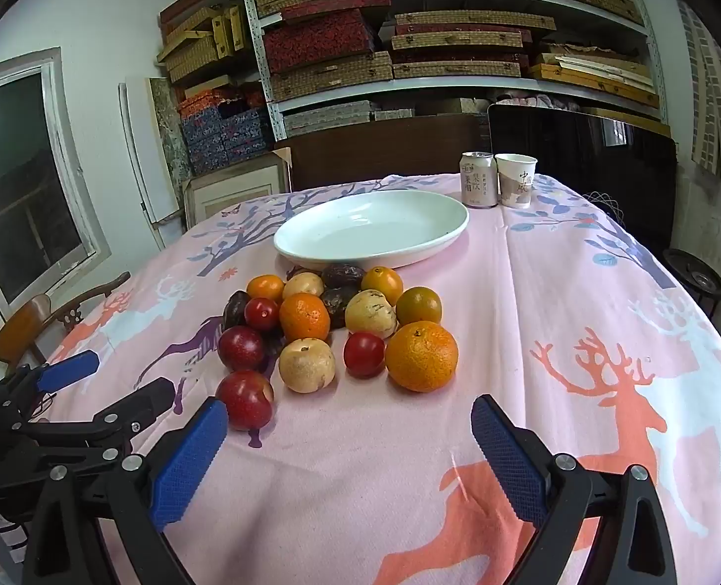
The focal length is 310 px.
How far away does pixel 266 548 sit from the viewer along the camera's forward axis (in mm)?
110

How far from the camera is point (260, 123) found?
1300 millimetres

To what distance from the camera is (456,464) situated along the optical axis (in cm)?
14.2

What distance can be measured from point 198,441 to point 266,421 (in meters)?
0.11

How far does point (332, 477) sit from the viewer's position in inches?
5.80

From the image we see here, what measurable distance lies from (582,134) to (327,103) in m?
1.10

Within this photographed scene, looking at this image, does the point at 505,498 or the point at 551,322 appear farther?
the point at 551,322

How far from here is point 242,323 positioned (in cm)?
25.8

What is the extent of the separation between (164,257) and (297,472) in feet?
1.73

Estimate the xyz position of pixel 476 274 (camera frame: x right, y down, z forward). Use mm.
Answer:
(121, -20, 303)

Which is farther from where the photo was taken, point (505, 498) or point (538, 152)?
point (538, 152)

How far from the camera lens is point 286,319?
0.760 feet

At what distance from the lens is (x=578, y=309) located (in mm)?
221

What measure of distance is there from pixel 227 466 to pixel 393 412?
0.377 ft

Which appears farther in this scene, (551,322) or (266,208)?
(266,208)

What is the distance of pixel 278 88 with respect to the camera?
112.2 centimetres

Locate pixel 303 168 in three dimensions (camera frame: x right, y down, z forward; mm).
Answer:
(-252, -564, 1290)

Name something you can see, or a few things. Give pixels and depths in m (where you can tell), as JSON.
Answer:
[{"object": "white plate", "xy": [298, 252]}, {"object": "fruits", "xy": [322, 331], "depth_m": 0.233}]
